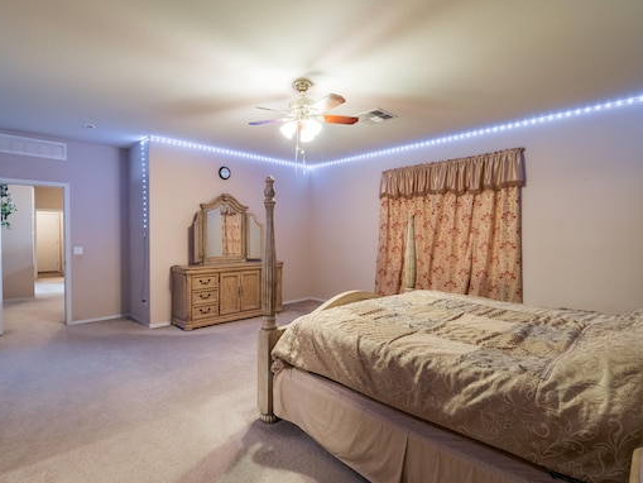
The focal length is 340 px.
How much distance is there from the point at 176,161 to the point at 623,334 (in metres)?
4.60

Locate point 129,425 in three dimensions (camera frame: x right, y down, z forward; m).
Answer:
(-1.29, 1.23, 2.11)

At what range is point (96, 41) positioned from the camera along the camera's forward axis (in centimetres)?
204

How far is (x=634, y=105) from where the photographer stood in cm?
341

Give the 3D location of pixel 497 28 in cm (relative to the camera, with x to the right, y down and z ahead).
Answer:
(103, -127, 213)

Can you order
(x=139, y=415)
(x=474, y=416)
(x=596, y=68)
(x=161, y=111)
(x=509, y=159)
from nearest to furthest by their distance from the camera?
(x=474, y=416) → (x=139, y=415) → (x=596, y=68) → (x=161, y=111) → (x=509, y=159)

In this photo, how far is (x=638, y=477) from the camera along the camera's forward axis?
32.3 inches

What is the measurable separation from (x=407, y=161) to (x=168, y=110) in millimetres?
3226

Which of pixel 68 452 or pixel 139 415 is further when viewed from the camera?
pixel 139 415

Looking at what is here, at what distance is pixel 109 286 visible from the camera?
15.1 ft

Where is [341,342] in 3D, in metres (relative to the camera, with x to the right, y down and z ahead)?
(0.10, 0.56, 1.89)

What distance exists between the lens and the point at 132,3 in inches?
68.4

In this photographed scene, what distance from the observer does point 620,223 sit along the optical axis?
351cm

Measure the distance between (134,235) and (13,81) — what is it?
241 centimetres

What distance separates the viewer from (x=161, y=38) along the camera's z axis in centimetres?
206

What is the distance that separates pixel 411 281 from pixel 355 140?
2.18m

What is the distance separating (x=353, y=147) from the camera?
4.94 metres

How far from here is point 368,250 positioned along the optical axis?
5.43 meters

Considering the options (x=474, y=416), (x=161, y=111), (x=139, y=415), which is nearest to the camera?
(x=474, y=416)

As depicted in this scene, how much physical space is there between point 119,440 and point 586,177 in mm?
4665

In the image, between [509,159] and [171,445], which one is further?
[509,159]

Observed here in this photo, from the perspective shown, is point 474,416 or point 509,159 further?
point 509,159

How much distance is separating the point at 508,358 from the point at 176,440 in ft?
6.30
